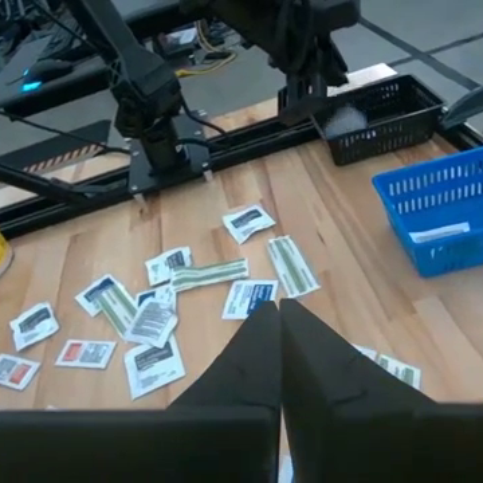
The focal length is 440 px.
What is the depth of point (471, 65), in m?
2.436
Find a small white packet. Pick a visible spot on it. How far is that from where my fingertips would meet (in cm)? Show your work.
Where the fingertips would meet: pixel (278, 317), depth ≈ 10.9 cm
Small white packet: pixel (250, 220), depth ≈ 53.2 cm
Forward = object depth - fingertip depth = 53.2 - 10.9 = 42.3 cm
Right of the fingertips ≈ 0.6 cm
Down from the fingertips ≈ -4.6 cm
Distance = sqrt(forward^2 + right^2 + down^2) = sqrt(42.3^2 + 0.6^2 + (-4.6)^2) = 42.6 cm
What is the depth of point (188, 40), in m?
3.592
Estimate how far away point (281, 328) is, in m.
0.087
